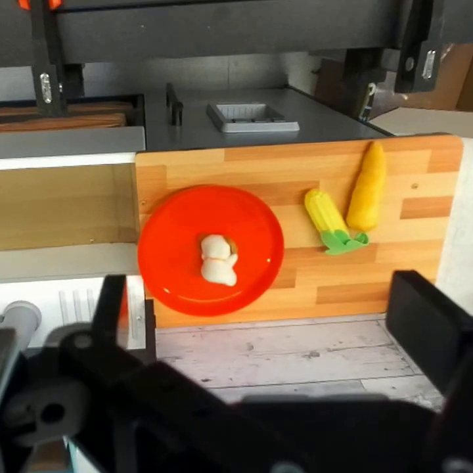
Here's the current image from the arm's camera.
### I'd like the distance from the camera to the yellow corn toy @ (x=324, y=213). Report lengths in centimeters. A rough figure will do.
57 cm

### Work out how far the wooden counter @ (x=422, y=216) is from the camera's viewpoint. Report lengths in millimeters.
615 mm

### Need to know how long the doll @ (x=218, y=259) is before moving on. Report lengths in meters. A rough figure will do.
0.06 m

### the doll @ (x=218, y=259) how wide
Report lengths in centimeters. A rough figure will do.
4 cm

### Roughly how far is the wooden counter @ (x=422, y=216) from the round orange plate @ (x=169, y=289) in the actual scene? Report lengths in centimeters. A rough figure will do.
34 cm

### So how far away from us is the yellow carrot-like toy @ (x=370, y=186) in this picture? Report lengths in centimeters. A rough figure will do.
57 cm

